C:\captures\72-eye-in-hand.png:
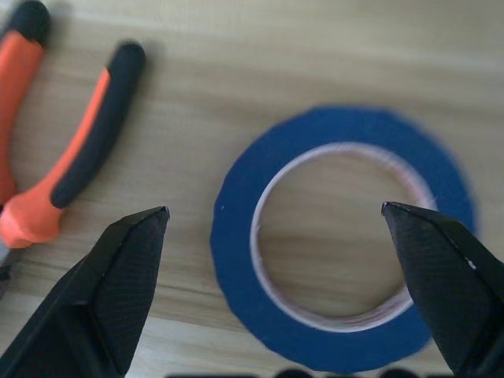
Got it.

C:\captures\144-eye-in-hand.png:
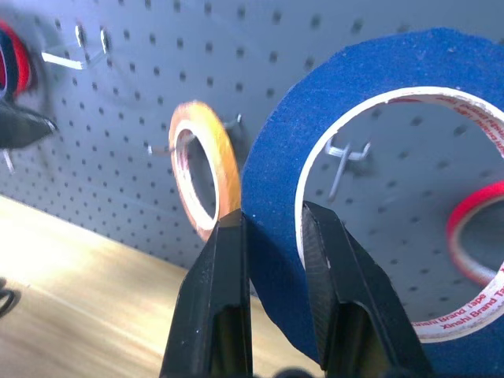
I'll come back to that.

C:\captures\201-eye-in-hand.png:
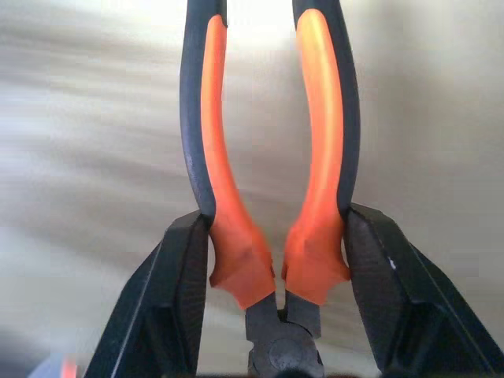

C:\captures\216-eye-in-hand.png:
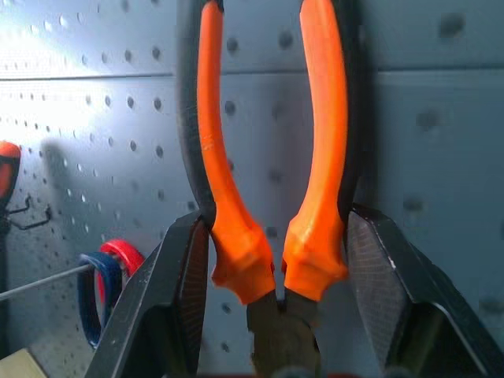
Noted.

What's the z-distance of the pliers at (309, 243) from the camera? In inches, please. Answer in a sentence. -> That's 3.3 inches.
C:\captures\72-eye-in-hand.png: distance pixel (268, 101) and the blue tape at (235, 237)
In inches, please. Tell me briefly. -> Roughly 2.7 inches in a straight line.
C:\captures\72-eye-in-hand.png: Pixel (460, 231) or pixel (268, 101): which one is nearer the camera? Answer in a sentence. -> Pixel (460, 231) is nearer.
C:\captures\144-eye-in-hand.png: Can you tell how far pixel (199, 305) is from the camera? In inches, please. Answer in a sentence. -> I'd estimate 2.5 inches.
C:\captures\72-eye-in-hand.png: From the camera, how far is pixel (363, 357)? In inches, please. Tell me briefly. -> Maybe 5.1 inches.
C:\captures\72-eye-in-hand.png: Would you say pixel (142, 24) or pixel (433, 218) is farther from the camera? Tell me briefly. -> Farther: pixel (142, 24)
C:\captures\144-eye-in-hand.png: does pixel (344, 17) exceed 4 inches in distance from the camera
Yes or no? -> Yes
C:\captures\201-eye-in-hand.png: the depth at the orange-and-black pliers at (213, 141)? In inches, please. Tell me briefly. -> Approximately 3.3 inches.
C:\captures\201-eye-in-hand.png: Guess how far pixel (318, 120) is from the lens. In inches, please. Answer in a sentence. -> That's 3.3 inches.
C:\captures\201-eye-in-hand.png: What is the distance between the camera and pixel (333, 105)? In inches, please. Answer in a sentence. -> It's roughly 3.2 inches from the lens.
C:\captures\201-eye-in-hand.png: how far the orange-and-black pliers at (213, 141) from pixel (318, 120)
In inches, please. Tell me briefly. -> 1.1 inches or so.
